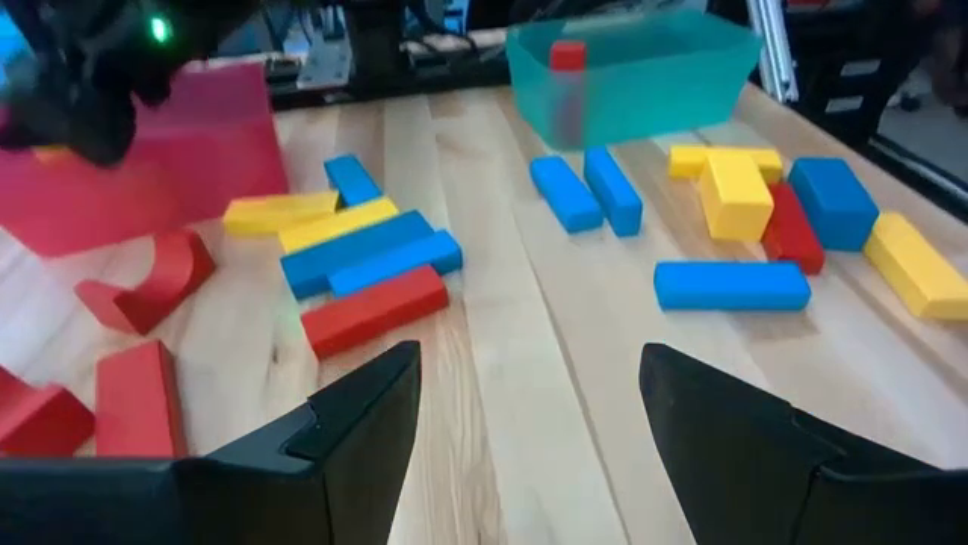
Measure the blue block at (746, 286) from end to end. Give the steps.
True size ≈ 7.7 cm
Opposite edges: (655, 286), (808, 286)
Size in the image = 808 - 655 = 153 px
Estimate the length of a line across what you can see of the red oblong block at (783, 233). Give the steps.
True size ≈ 2.8 cm
Opposite edges: (763, 244), (807, 222)
Size in the image = sqrt((807 - 763)^2 + (244 - 222)^2) = 49 px
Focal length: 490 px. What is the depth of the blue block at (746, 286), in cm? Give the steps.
Distance from the camera = focal length * true size / size in the image = 490 * 7.7 / 153 = 24.7 cm
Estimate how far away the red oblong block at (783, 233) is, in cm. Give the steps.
Distance from the camera = focal length * true size / size in the image = 490 * 2.8 / 49 = 28.0 cm
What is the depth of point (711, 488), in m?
0.079
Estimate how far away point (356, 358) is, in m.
0.251
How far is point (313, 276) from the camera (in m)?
0.279
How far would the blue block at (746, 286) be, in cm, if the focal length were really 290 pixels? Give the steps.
Distance from the camera = focal length * true size / size in the image = 290 * 7.7 / 153 = 14.6 cm
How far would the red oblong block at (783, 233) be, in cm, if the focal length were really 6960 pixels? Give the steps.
Distance from the camera = focal length * true size / size in the image = 6960 * 2.8 / 49 = 397.7 cm
